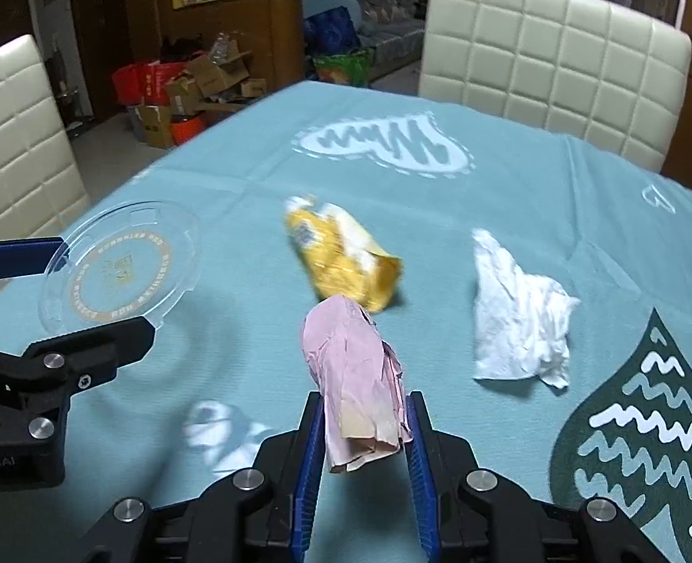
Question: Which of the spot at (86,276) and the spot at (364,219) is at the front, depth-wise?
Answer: spot at (86,276)

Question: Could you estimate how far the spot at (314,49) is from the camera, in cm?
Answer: 228.1

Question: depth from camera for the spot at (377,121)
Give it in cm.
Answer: 39.6

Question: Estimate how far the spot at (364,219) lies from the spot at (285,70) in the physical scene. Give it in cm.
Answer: 210.0

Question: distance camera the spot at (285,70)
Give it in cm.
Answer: 198.7

